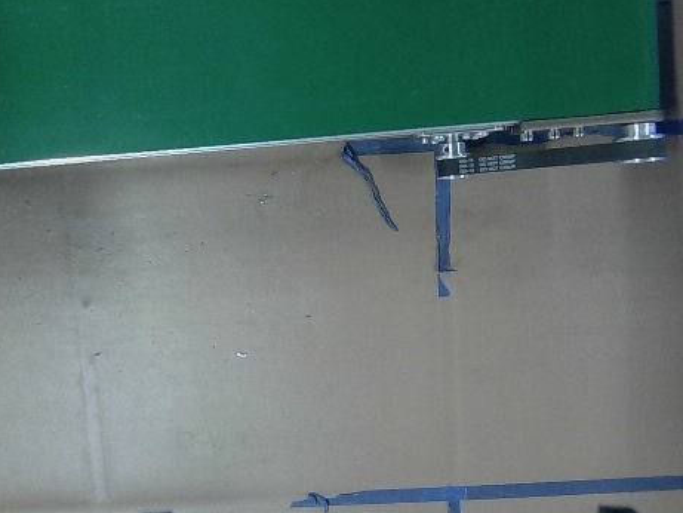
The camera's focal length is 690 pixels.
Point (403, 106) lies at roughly 382 millimeters from the camera.
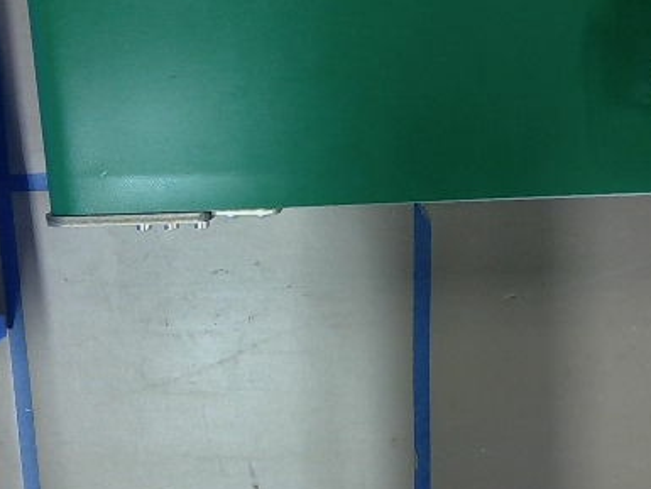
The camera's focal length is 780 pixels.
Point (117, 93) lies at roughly 373 millimeters from the camera.
